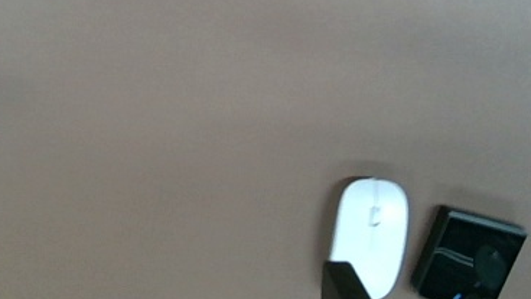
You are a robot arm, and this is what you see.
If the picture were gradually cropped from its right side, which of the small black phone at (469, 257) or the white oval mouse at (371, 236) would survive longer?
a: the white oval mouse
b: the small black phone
a: the white oval mouse
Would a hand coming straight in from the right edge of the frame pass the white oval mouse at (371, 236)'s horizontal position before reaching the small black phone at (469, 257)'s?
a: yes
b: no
b: no
